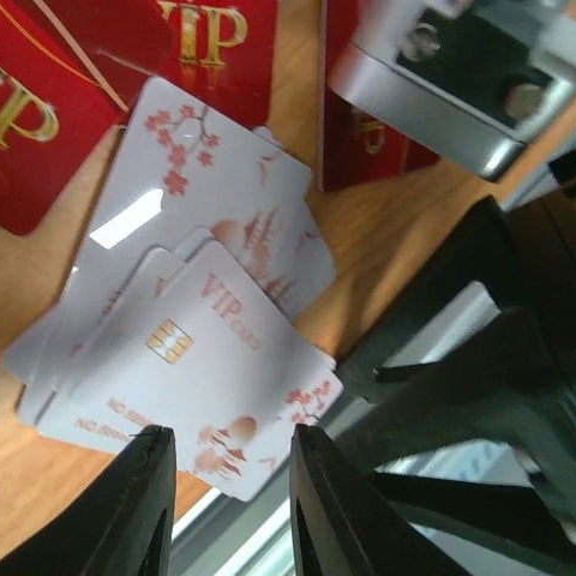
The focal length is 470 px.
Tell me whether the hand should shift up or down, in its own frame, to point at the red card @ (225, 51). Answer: Move up.
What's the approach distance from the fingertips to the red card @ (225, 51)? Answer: Something like 47 mm.
